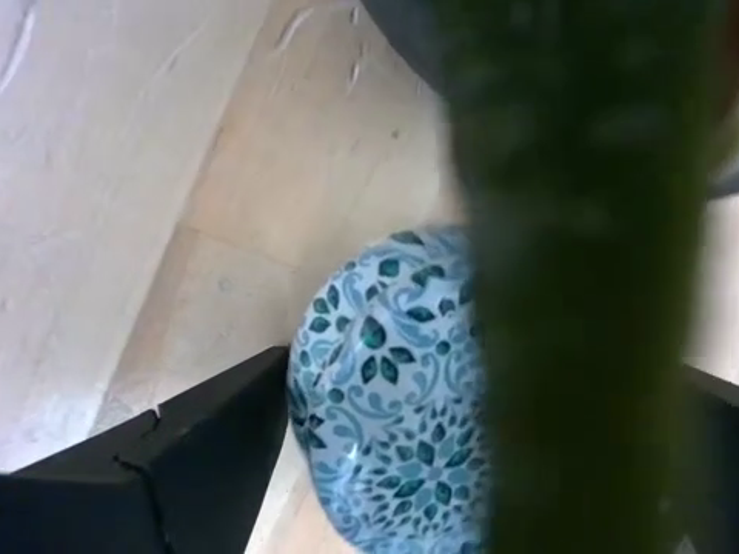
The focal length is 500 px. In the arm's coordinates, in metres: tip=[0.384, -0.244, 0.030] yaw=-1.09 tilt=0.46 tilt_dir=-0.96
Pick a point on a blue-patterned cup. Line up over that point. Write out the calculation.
Blue-patterned cup: at (385, 374)
Where the gripper would land: (461, 369)
Error right in the image: about -0.025 m
Error up in the image: about 0.012 m
Image right, in the arm's axes = (cos(yaw), sin(yaw)) = (cos(-1.09), sin(-1.09)) = (0.462, -0.887)
Image up, in the arm's axes = (-sin(yaw), cos(yaw)) = (0.887, 0.462)
Move = error right * image right + error up * image up = -0.025 * (0.462, -0.887) + 0.012 * (0.887, 0.462) = (-0.001, 0.028) m
New position = tip + move = (0.384, -0.244) + (-0.001, 0.028) = (0.383, -0.216) m
Distance to move = sqrt((-0.001)^2 + 0.028^2) = 0.028 m
Lined up already (within 0.02 m)? 0.028 >= 0.02, so no
